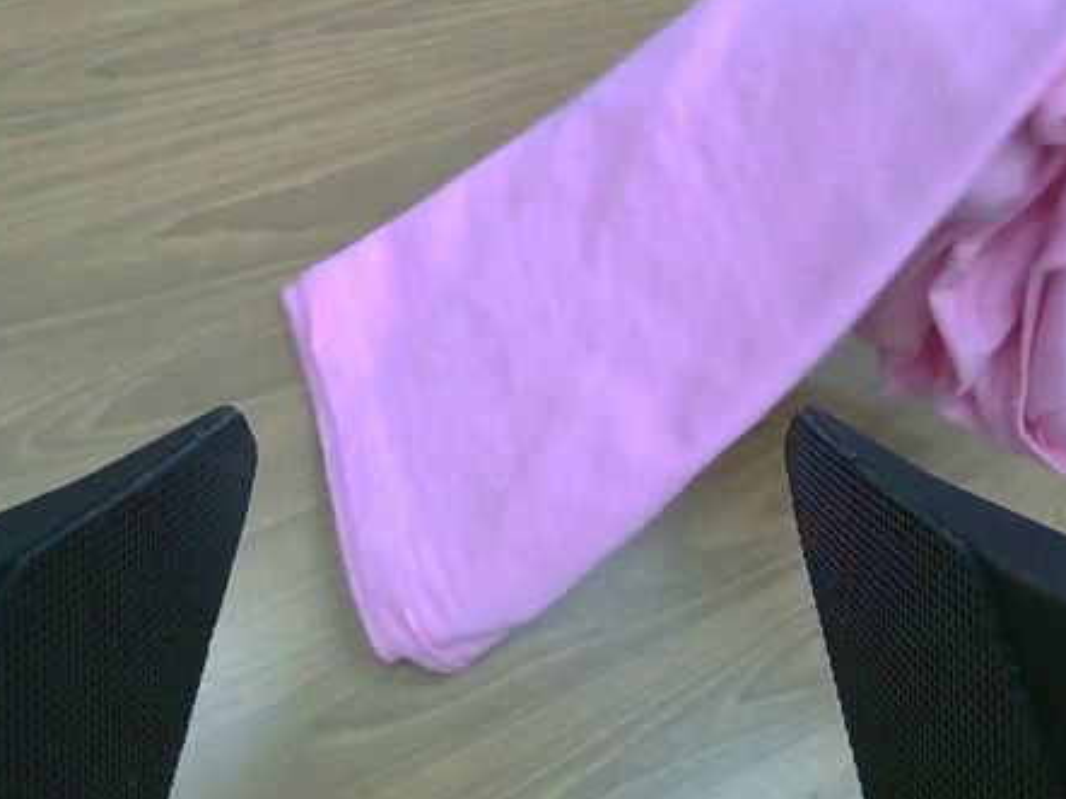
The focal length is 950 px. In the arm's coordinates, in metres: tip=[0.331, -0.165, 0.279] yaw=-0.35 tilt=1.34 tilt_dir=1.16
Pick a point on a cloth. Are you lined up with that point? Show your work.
Cloth: pixel (543, 365)
Where the gripper would land if lowered straight down: (385, 635)
Gap right in the image: about 0.057 m
Gap up in the image: about 0.107 m
Image right, in the arm's axes = (cos(yaw), sin(yaw)) = (cos(-0.35), sin(-0.35)) = (0.939, -0.343)
Image up, in the arm's axes = (-sin(yaw), cos(yaw)) = (0.343, 0.939)
Move = gap right * image right + gap up * image up = 0.057 * (0.939, -0.343) + 0.107 * (0.343, 0.939) = (0.090, 0.081) m
Goal = tip + move = (0.331, -0.165) + (0.090, 0.081) = (0.421, -0.084) m
Distance to move = sqrt(0.090^2 + 0.081^2) = 0.121 m
Lined up (within 0.02 m)? 0.121 >= 0.02, so no
